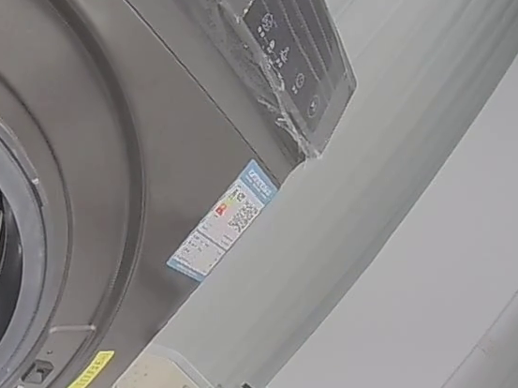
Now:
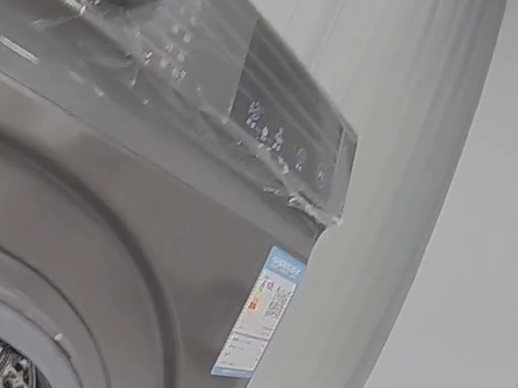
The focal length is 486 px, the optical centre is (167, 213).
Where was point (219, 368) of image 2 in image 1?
[175, 262]
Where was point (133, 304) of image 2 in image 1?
[111, 172]
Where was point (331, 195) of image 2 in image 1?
[318, 127]
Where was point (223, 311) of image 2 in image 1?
[191, 207]
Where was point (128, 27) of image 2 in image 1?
out of view
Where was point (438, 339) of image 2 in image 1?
[381, 321]
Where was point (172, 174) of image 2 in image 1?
[177, 57]
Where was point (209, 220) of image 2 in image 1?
[200, 113]
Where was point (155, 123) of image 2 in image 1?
[174, 3]
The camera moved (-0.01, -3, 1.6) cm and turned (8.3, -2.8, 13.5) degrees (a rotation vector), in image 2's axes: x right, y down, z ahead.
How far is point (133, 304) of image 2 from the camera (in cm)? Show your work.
In image 1: (111, 172)
Lens distortion: small
With the camera's turn undone = (111, 172) rotated by (-8.3, 2.8, -13.5) degrees = (135, 253)
Shift in y = 253 − 304 = -51 px
Pixels from centre = 253 − 213 = 40 px
Depth = (focal length × move down − pixels from centre × move ahead) / shift = (486 × (-3) − 40 × 1.6) / (-51) = (-1458 − 64) / (-51) = -1522 / (-51) = 29.8 cm
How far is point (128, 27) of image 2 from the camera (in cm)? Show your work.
In image 1: out of view, so can't triangulate
Depth by eye ≈ 21.9 cm
